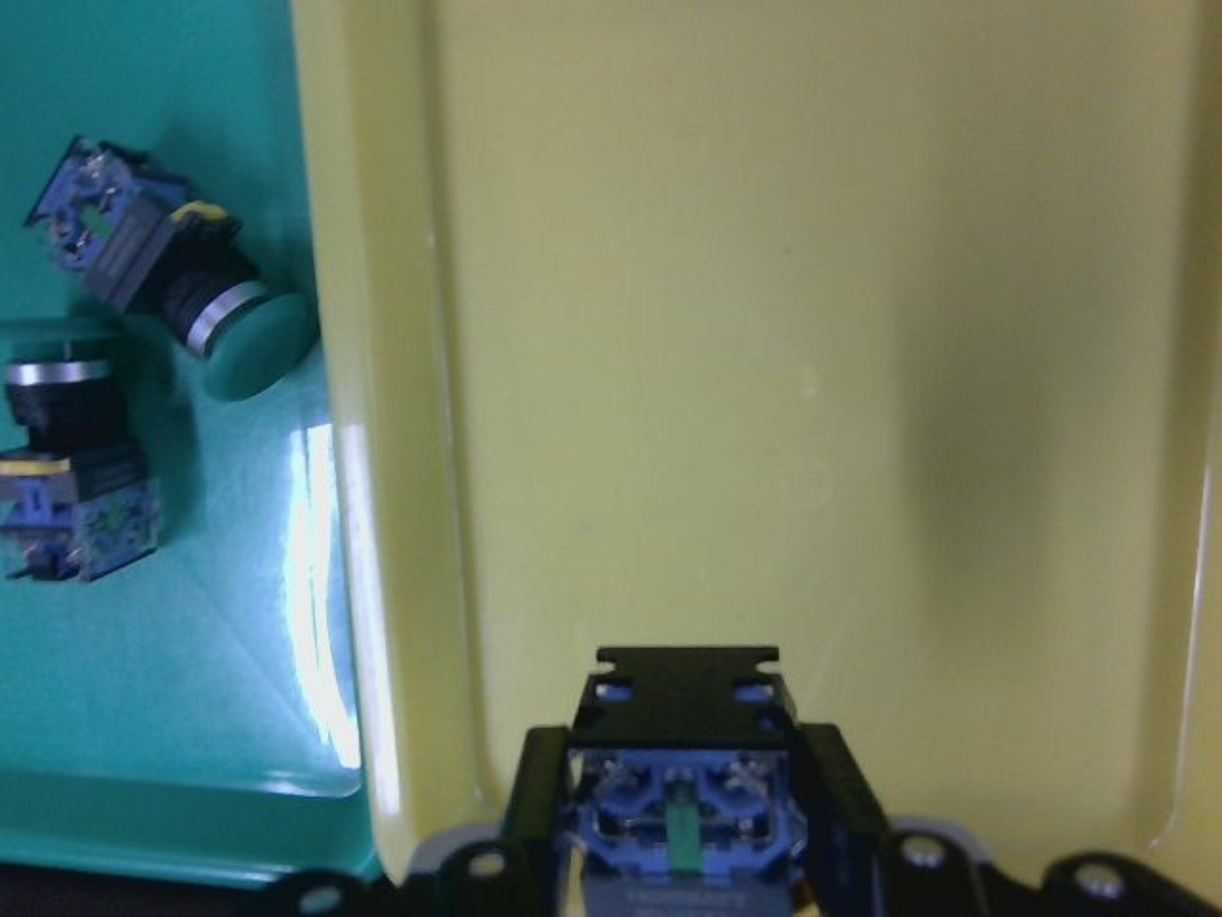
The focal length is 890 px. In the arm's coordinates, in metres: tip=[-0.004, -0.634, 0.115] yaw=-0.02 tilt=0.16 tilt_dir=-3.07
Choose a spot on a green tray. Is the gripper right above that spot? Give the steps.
Green tray: at (180, 734)
Going straight down, the gripper lands at: (680, 778)
Error right in the image ≈ -0.186 m
Error up in the image ≈ -0.053 m (measured parallel to the ground, though from here the point appears above the landing spot)
Image right, in the arm's axes = (cos(yaw), sin(yaw)) = (cos(-0.02), sin(-0.02)) = (1.000, -0.020)
Image up, in the arm's axes = (-sin(yaw), cos(yaw)) = (0.020, 1.000)
Move = error right × image right + error up × image up = -0.186 × (1.000, -0.020) + (-0.053) × (0.020, 1.000) = (-0.187, -0.049) m
Target = tip + move = (-0.004, -0.634) + (-0.187, -0.049) = (-0.191, -0.683) m
Length of the move = √((-0.187)² + (-0.049)²) = 0.193 m
Lined up (within 0.02 m)? 0.193 ≥ 0.02, so no
